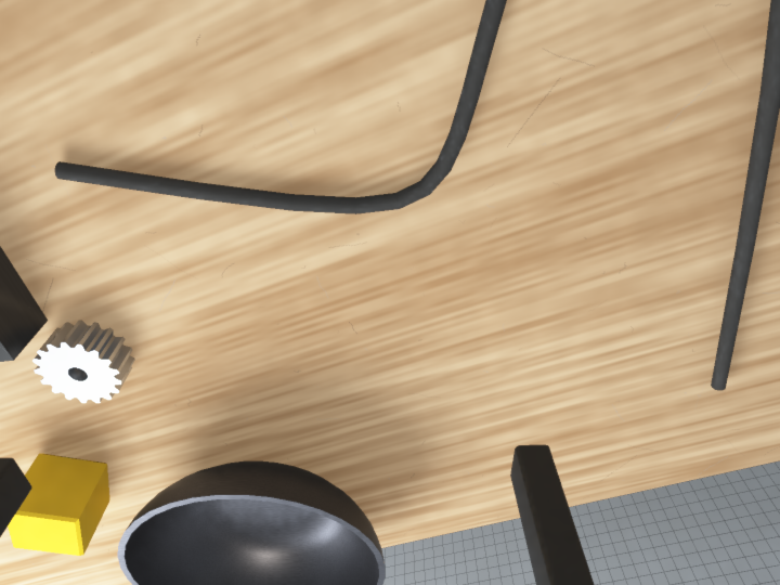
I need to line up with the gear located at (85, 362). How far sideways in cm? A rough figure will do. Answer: left by 9 centimeters
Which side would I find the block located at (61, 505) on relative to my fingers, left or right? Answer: left
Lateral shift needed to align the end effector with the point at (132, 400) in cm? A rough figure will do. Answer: left by 9 centimeters
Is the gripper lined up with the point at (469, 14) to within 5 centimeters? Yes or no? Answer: no
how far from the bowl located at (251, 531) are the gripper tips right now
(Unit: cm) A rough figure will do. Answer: 21 centimeters
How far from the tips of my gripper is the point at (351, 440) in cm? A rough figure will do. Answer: 14 centimeters
